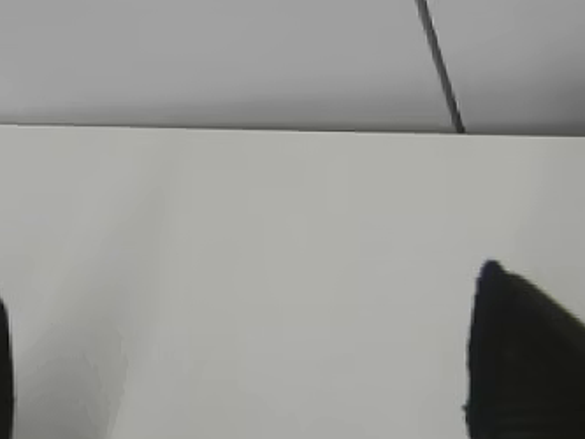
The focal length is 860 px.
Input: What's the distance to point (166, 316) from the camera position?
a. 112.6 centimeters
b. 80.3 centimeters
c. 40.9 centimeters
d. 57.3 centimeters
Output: c.
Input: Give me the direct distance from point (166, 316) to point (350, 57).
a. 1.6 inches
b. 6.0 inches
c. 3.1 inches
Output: b.
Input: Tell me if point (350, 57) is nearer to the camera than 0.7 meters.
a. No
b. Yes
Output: b.
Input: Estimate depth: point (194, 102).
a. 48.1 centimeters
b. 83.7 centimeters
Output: a.
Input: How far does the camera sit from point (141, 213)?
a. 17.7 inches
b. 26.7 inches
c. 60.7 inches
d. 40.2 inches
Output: a.
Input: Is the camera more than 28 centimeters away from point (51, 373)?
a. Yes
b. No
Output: a.
